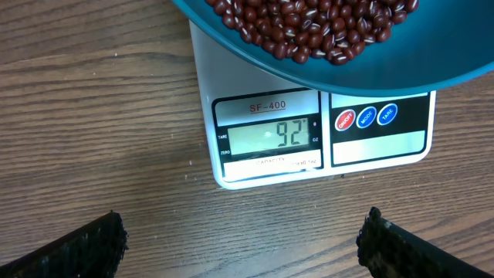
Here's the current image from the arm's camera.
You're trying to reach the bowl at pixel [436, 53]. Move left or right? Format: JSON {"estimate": "right"}
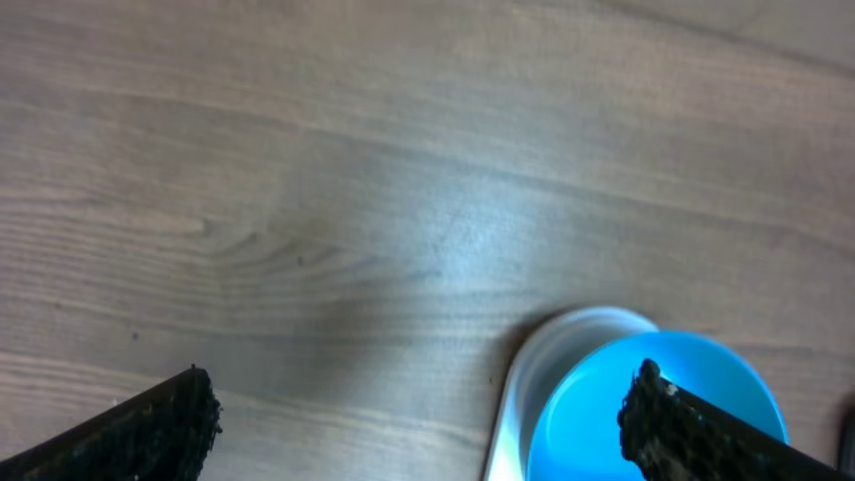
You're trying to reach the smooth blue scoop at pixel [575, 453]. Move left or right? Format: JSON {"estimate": "right"}
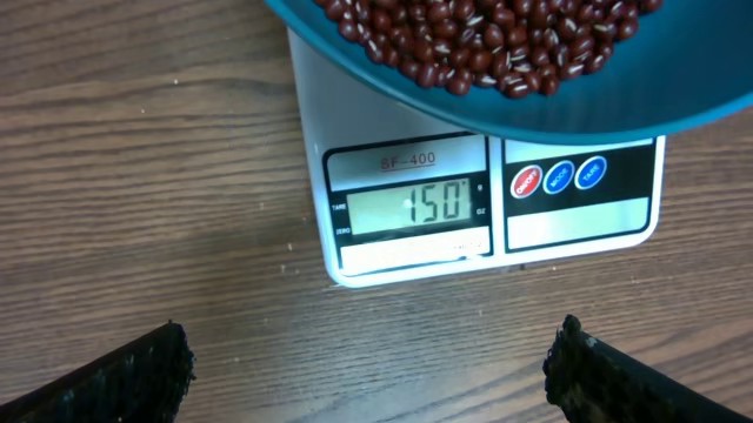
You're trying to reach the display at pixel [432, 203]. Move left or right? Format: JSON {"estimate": "right"}
